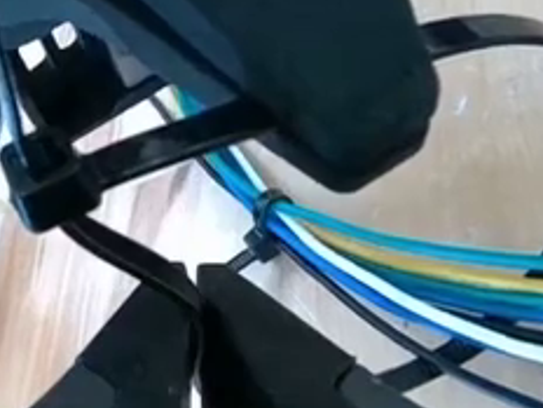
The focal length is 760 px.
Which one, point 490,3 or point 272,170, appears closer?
point 490,3

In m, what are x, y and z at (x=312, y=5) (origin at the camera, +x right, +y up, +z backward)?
(0.004, 0.019, -0.075)

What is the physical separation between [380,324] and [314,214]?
0.03 metres

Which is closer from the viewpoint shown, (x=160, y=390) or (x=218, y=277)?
(x=160, y=390)

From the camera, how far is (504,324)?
14.7 cm

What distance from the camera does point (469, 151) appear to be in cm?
17.1

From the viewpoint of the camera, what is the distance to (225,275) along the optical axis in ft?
0.32

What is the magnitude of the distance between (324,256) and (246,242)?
31 millimetres

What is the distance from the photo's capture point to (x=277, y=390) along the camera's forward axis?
71 mm

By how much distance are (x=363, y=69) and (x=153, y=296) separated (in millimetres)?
35

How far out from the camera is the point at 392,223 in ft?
0.58

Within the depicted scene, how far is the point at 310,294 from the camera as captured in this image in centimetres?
18.6

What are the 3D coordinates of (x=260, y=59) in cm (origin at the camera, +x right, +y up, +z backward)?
(-0.1, 1.4, -7.4)

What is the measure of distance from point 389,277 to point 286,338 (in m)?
0.09

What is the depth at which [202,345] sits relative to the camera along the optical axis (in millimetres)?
89

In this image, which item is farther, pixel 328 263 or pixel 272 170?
pixel 272 170

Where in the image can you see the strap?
[118, 252]

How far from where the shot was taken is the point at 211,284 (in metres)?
0.09
